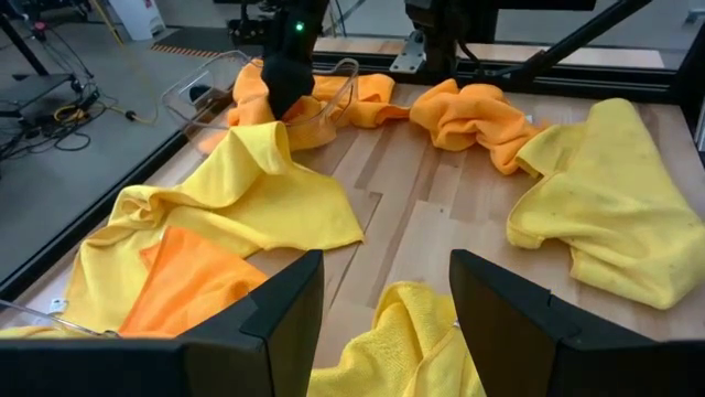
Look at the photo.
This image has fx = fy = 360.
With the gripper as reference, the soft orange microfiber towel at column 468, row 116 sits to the right.
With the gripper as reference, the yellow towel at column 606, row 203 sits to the right.
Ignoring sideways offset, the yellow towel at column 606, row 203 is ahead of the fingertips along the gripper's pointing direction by 24.4 centimetres.
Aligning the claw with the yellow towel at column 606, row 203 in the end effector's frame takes 24.5 centimetres to the right and 6.9 centimetres down.
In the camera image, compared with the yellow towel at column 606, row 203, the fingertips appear lower.
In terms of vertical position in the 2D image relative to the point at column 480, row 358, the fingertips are further up.
